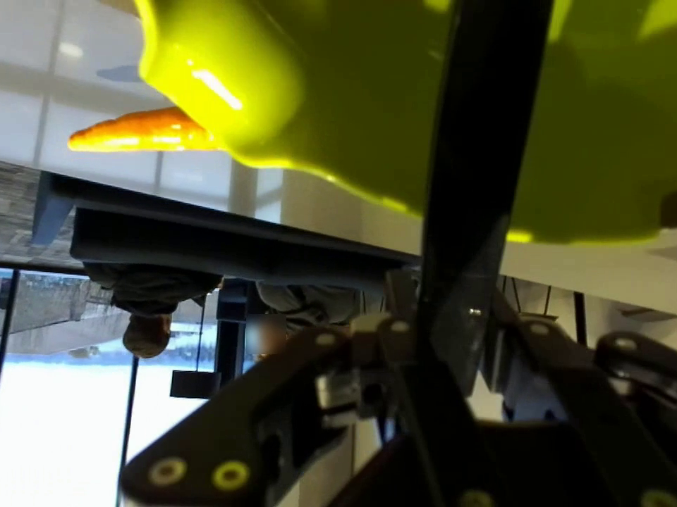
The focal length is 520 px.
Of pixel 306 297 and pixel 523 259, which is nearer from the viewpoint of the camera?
pixel 523 259

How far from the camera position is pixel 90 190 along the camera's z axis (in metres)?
1.711

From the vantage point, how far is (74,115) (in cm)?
38.1

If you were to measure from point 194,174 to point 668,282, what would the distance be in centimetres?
91.1

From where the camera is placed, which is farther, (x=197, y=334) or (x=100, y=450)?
(x=197, y=334)

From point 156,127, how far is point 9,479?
6434mm

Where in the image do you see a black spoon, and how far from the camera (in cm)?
(487, 147), 12.2 cm

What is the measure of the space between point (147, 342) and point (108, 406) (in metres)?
4.316

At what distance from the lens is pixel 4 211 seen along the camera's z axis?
13.576 ft

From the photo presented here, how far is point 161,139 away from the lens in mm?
296

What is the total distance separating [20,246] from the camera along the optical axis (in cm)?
538.4

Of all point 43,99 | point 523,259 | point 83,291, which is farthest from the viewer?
point 83,291

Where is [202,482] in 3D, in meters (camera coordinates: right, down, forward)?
(-0.021, 0.036, 0.081)

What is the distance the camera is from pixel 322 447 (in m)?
0.119

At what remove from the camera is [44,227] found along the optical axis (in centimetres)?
213.9

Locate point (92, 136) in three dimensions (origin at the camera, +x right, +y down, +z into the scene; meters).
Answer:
(-0.137, -0.065, 0.291)

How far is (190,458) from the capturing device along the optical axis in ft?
0.276

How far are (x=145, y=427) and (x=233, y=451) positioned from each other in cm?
658.4
